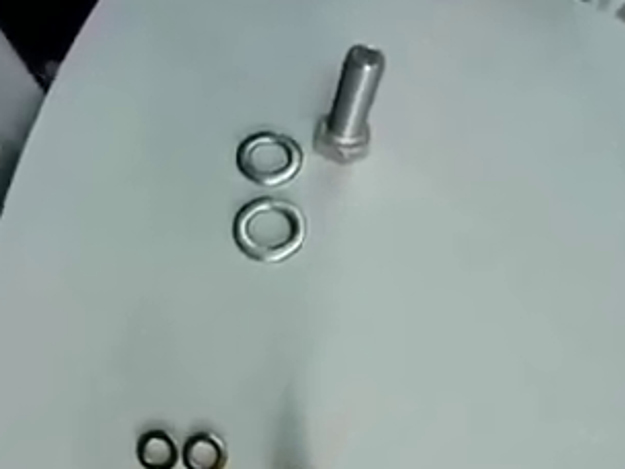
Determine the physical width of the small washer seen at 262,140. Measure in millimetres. approximately 34 mm
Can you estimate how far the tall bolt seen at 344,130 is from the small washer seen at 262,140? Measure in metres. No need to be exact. approximately 0.05 m
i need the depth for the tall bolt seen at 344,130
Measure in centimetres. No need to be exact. approximately 21 cm
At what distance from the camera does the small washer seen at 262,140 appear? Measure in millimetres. approximately 228 mm
